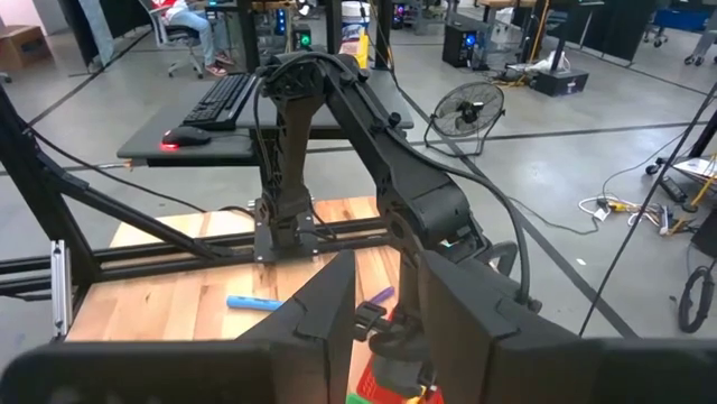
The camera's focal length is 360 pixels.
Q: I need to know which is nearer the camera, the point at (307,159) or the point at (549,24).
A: The point at (307,159) is nearer the lens.
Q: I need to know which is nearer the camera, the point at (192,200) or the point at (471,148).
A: The point at (192,200) is nearer the lens.
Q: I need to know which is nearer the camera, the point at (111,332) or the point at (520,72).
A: The point at (111,332) is nearer the lens.
